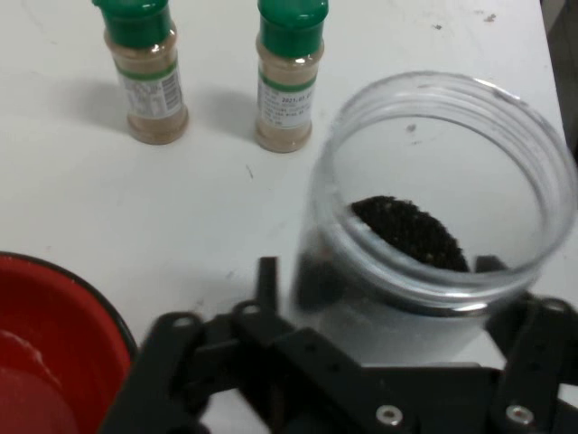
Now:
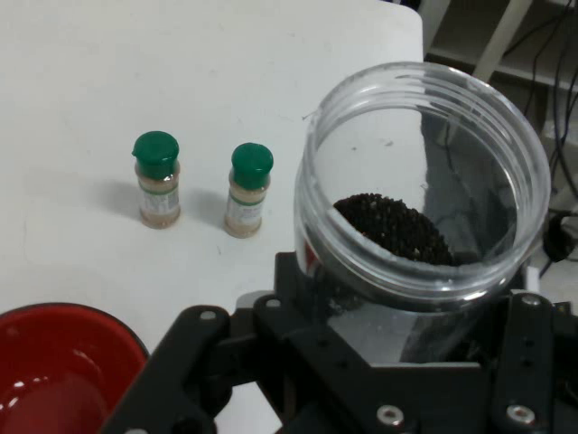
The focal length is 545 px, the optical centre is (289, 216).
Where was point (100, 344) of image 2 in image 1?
[52, 316]
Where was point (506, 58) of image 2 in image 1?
out of view
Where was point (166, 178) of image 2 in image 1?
[155, 48]
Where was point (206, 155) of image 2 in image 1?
[225, 40]
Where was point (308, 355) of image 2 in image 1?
on the gripper
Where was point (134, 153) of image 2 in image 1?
[95, 2]
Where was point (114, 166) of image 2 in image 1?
[91, 61]
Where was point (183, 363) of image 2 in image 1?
on the gripper
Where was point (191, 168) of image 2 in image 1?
[203, 59]
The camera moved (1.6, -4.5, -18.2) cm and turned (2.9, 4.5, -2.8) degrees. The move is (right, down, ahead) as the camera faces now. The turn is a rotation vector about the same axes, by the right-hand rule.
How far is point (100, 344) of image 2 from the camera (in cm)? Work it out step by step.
In image 1: (52, 316)
Lens distortion: small
Corrected for the turn = (52, 316) rotated by (-2.9, -4.5, 2.8) degrees = (-9, 336)
Shift in x = -9 - 100 = -109 px
Pixels from centre = -9 - 289 = -298 px
Depth = (focal length * move right - pixels from centre * move ahead) / shift = (545 * 1.6 - (-298) * (-18.2)) / (-109) = (872 - 5423.6) / (-109) = -4551.6 / (-109) = 41.8 cm
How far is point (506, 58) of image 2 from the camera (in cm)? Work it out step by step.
In image 1: out of view, so can't triangulate
Estimated depth: about 124.2 cm
